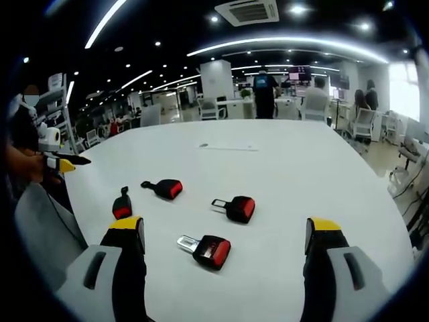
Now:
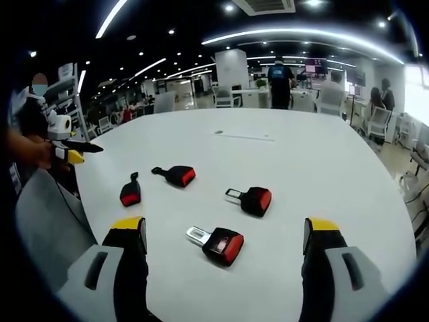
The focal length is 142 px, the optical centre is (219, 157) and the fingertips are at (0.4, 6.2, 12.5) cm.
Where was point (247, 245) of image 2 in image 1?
[235, 250]
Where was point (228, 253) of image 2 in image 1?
[217, 258]
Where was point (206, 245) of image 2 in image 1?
[196, 252]
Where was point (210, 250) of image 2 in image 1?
[200, 255]
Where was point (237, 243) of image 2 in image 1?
[225, 248]
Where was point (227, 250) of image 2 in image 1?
[215, 255]
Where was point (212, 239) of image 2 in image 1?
[200, 245]
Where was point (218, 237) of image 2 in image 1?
[206, 244]
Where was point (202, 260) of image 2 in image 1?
[193, 266]
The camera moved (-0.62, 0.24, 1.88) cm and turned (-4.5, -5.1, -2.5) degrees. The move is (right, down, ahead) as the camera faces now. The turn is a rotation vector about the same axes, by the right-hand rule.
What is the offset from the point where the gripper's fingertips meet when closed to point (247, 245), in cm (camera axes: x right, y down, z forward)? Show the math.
Match in image 1: (235, 250)
Lens distortion: too large to triangulate
Depth: about 18.3 cm
Right of the camera: about 4.3 cm
Down from the camera: about 13.3 cm
From the fingertips = (right, down, depth) - fingertips = (4.3, 13.3, 18.3) - (0.4, 6.2, 12.5) = (3.9, 7.1, 5.8) cm
Between the fingers? no
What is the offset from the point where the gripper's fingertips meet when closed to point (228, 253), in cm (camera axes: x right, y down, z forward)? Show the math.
Match in image 1: (217, 258)
Lens distortion: too large to triangulate
Depth: about 15.5 cm
Right of the camera: about 1.3 cm
Down from the camera: about 12.6 cm
From the fingertips = (right, down, depth) - fingertips = (1.3, 12.6, 15.5) - (0.4, 6.2, 12.5) = (0.9, 6.4, 3.0) cm
Between the fingers? no
